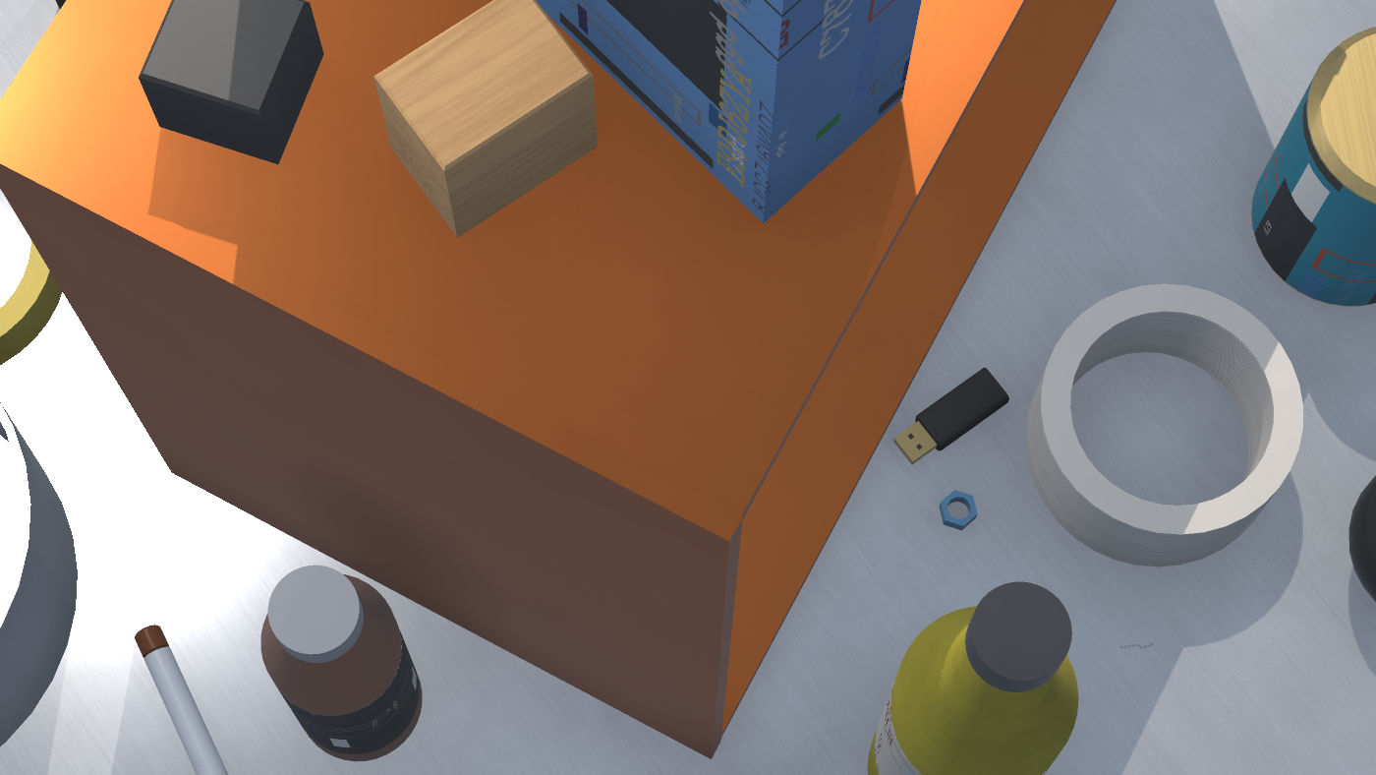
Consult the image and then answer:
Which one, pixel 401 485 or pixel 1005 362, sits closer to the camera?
pixel 401 485

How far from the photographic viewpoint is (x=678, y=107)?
759 millimetres

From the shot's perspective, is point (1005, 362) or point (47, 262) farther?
point (1005, 362)

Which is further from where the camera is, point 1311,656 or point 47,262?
point 1311,656

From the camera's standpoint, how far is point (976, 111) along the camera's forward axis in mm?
1123

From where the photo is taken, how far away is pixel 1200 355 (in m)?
1.088

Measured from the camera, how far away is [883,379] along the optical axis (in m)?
1.088

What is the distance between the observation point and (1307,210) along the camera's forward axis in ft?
3.432

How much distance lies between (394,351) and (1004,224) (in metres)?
0.414

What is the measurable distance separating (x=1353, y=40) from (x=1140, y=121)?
0.410 ft

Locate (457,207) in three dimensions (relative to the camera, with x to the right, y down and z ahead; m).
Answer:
(-0.062, -0.049, 0.752)

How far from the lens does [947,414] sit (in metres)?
1.082

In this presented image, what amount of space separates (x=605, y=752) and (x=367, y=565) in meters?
0.114

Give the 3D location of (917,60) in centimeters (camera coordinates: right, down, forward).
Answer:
(6.5, -9.2, 79.0)

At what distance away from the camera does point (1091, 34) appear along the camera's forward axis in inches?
44.63

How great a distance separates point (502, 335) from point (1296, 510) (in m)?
0.431

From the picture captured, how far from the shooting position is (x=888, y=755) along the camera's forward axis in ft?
3.177
